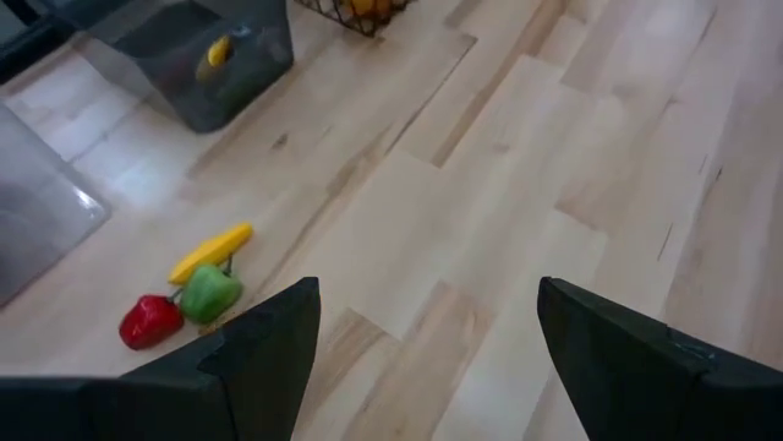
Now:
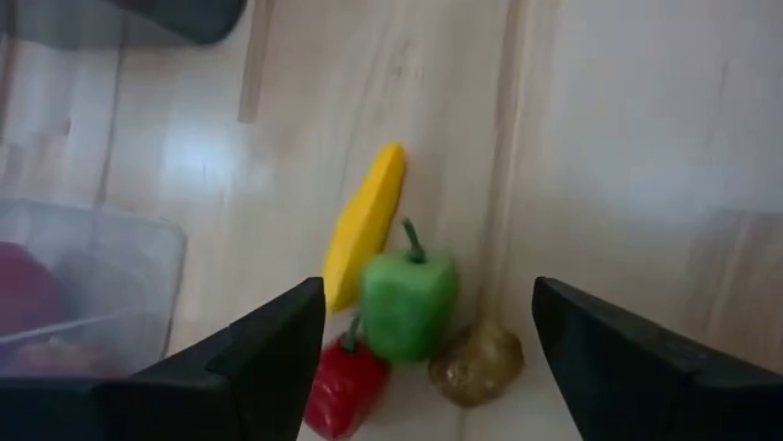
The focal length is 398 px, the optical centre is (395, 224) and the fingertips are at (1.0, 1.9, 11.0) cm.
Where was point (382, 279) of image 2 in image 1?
[204, 273]
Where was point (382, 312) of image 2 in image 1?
[195, 288]
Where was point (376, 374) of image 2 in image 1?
[173, 319]
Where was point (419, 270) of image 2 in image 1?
[225, 278]
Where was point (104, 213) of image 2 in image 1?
[60, 177]
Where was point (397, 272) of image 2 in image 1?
[213, 274]
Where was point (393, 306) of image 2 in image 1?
[202, 287]
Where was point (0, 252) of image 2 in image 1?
out of view
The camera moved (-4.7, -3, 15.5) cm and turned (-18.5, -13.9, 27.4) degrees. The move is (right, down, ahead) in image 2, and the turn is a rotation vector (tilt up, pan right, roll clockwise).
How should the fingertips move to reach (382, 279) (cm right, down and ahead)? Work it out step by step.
Same point in image 1: (204, 273)
Lens distortion: small
Without the rotation = (204, 273) rotated by (18.5, 13.9, -27.4) degrees = (322, 203)
Disparity in y = 203 − 279 = -76 px
Pixels from centre = 203 − 224 = -21 px
Depth = (focal length × move down − pixels from centre × move ahead) / disparity = (398 × (-3) − (-21) × 15.5) / (-76) = (-1194 − (-325.5)) / (-76) = -868.5 / (-76) = 11.4 cm
Right of the camera = (x − centre x) × depth / focal length = (382 − 395) × 11.4 / 398 = -0.4 cm
Down from the camera = (y − centre y) × depth / focal length = (279 − 224) × 11.4 / 398 = 1.6 cm
Offset = (right, down, depth) − fingertips = (-0.4, 1.6, 11.4) − (1.0, 1.9, 11.0) = (-1.4, -0.3, 0.4) cm
Would the fingertips close on that exact spot? maybe
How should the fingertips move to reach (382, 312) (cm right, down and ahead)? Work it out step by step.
Same point in image 1: (195, 288)
Lens distortion: small
Without the rotation = (195, 288) rotated by (18.5, 13.9, -27.4) degrees = (323, 218)
Disparity in y = 218 − 312 = -94 px
Pixels from centre = 218 − 224 = -6 px
Depth = (focal length × move down − pixels from centre × move ahead) / disparity = (398 × (-3) − (-6) × 15.5) / (-94) = (-1194 − (-93)) / (-94) = -1101 / (-94) = 11.7 cm
Right of the camera = (x − centre x) × depth / focal length = (382 − 395) × 11.7 / 398 = -0.4 cm
Down from the camera = (y − centre y) × depth / focal length = (312 − 224) × 11.7 / 398 = 2.6 cm
Offset = (right, down, depth) − fingertips = (-0.4, 2.6, 11.7) − (1.0, 1.9, 11.0) = (-1.4, 0.7, 0.7) cm
Would the fingertips close on that exact spot? yes
